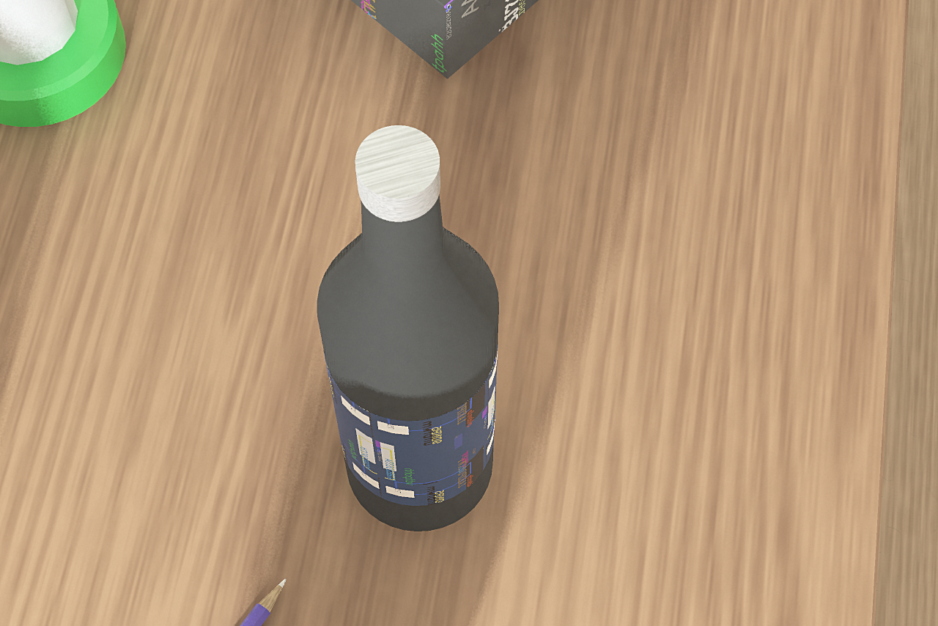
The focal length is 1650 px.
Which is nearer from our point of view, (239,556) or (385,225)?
(385,225)

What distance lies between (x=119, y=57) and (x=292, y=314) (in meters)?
0.190

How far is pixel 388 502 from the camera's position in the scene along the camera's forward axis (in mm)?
807

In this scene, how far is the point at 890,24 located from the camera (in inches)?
38.39

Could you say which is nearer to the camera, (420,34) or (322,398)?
(322,398)

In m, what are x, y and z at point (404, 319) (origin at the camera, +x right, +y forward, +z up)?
(-0.025, 0.648, -0.003)

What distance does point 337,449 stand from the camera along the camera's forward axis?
2.818 ft

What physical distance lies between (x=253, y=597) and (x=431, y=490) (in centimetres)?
11.4

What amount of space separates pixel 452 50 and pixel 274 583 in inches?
12.48

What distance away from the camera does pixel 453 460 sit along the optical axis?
2.496 feet

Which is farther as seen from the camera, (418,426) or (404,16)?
(404,16)

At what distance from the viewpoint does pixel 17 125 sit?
36.95 inches

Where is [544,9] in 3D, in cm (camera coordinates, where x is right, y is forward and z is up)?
(4.5, 98.0, 18.0)

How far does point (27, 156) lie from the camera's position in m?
0.935

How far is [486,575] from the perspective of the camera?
2.723 feet

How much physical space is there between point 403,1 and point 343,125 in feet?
0.255

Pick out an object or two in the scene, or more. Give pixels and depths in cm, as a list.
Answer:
- bottle (410, 344): 65.7 cm

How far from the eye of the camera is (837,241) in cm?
91.2
